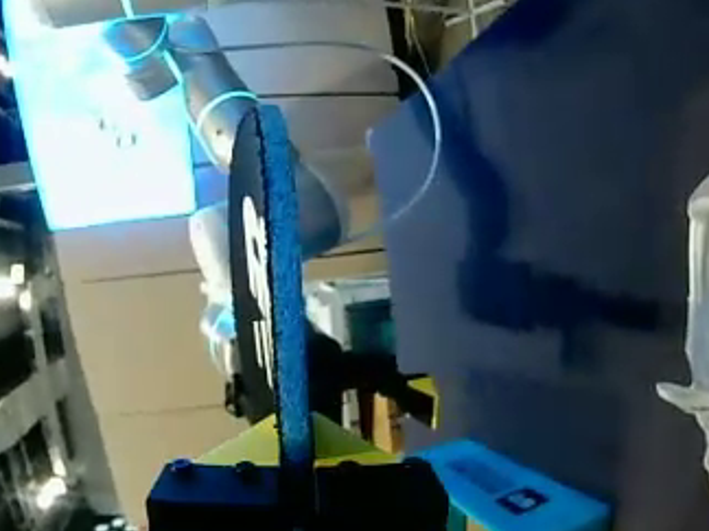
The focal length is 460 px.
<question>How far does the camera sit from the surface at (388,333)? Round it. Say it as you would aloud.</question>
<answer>one hundred ninety-eight centimetres</answer>
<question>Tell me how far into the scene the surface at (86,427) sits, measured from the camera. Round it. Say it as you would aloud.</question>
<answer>five hundred ninety-seven centimetres</answer>
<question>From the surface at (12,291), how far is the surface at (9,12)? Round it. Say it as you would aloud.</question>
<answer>five hundred seventy-nine centimetres</answer>
